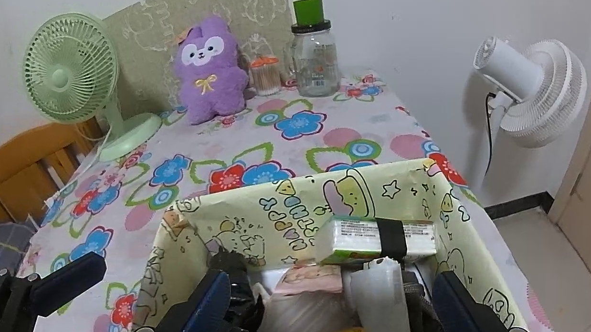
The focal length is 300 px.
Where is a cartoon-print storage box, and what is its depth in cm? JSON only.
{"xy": [466, 252], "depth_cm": 14.8}
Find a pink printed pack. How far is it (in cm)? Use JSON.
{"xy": [309, 280], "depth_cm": 17.9}
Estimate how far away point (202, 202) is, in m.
0.191
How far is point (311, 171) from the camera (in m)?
0.362
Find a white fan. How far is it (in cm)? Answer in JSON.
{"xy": [533, 91], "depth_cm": 51.7}
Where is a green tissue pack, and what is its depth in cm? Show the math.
Location: (376, 240)
Edges: (375, 219), (375, 257)
Size in pixels = 257 - 219 = 38 px
Physical size ≈ 2.4 cm
Depth = focal length * physical size / size in pixels = 300 * 2.4 / 38 = 18.9 cm
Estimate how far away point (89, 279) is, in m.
0.119
